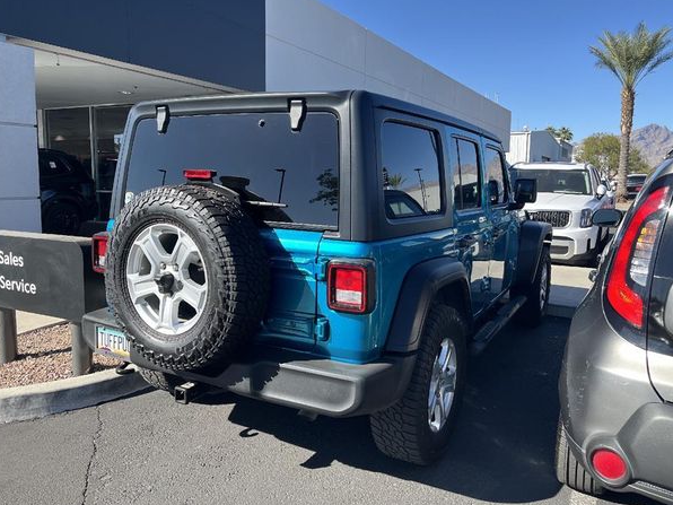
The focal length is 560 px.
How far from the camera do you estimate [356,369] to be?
2.62 meters

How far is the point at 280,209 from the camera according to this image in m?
2.88

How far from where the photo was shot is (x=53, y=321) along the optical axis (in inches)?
226

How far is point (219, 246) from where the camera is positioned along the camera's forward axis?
100 inches

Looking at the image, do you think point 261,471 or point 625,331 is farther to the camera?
point 261,471

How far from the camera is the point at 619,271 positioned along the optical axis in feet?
7.51

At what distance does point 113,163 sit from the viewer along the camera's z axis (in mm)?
14467

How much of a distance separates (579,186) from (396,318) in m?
9.37

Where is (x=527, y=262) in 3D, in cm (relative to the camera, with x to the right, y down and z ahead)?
(192, 10, 563)

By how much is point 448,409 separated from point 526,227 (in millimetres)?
2997

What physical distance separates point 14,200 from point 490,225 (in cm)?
622

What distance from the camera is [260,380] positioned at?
9.00 feet

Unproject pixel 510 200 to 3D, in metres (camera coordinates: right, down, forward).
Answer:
(1.67, -0.50, 5.35)

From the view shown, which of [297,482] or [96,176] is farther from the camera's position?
[96,176]

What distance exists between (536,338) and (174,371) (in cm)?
415

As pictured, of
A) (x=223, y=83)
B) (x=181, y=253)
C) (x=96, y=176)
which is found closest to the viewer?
(x=181, y=253)

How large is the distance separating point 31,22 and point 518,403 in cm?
772

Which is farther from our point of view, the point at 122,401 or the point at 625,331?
the point at 122,401

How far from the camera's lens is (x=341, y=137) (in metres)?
2.71

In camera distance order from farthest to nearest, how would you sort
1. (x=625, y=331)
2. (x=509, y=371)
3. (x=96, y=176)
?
1. (x=96, y=176)
2. (x=509, y=371)
3. (x=625, y=331)

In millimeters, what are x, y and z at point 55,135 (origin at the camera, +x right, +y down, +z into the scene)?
(-8031, -3362, 15868)

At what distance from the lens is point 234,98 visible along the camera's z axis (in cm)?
306

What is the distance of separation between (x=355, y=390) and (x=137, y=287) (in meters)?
1.23
